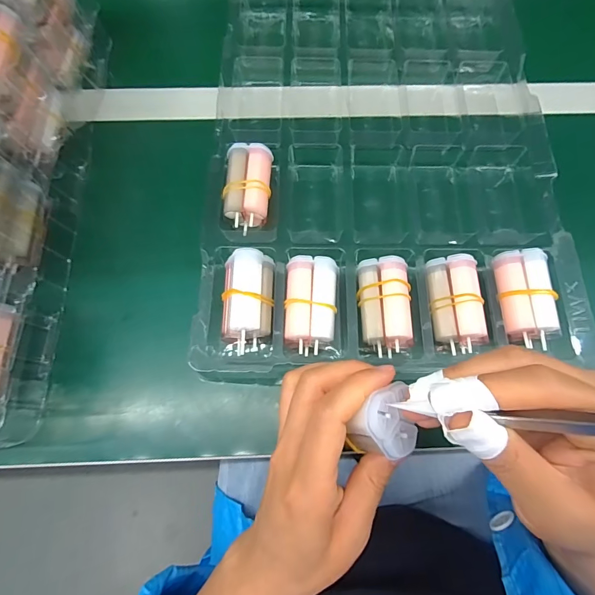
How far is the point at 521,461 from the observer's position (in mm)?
149

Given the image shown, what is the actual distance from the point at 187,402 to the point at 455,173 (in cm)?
29.1

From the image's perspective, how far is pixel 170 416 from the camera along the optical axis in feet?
0.863

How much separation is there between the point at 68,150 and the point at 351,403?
31.7cm

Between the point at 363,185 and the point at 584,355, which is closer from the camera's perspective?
the point at 584,355

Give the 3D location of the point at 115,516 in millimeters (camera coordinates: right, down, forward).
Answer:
(-389, 470, 815)

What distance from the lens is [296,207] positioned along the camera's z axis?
1.037ft

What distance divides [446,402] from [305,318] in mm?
117

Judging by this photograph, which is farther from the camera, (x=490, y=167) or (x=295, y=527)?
(x=490, y=167)

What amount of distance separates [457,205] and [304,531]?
271 mm

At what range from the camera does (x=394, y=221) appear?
312 mm

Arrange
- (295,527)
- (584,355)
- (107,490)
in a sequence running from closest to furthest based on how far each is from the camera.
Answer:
1. (295,527)
2. (584,355)
3. (107,490)

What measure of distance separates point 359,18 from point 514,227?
0.280 m

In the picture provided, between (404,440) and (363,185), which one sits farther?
(363,185)

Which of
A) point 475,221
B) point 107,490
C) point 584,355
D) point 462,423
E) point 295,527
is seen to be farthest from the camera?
point 107,490

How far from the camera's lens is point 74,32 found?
0.362 metres

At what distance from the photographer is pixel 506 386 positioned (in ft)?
0.480

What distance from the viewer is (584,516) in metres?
0.143

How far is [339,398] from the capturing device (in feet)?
0.589

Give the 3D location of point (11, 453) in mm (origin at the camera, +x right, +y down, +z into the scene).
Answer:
(-188, 103, 253)

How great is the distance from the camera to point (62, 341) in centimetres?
28.4

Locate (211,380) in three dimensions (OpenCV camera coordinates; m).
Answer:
(-0.061, 0.060, 0.270)

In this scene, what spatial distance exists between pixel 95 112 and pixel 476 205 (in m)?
0.356
